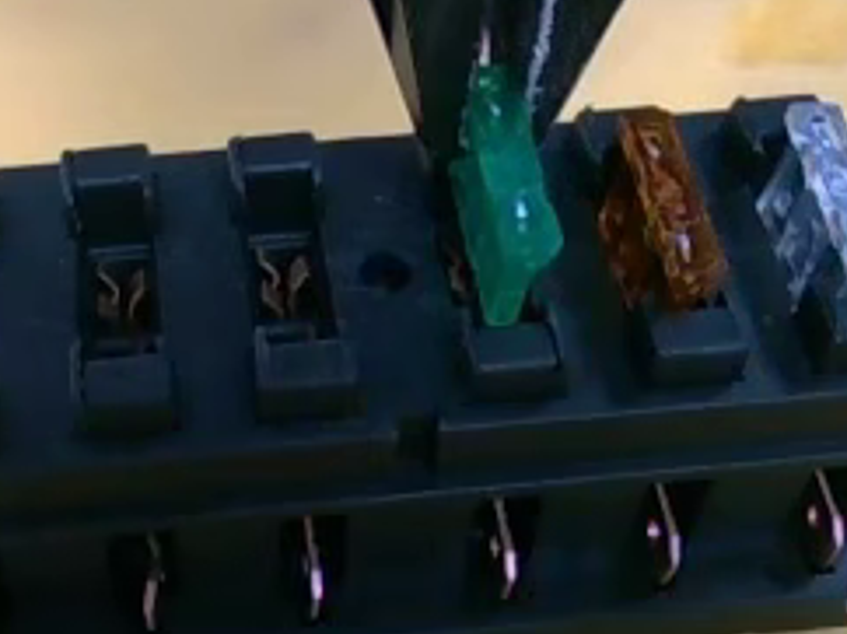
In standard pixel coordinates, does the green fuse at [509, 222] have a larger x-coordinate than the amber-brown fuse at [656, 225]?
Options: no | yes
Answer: no
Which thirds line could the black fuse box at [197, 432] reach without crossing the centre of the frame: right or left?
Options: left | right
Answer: left
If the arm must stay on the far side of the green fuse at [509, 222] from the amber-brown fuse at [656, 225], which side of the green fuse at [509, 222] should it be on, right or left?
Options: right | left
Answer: left
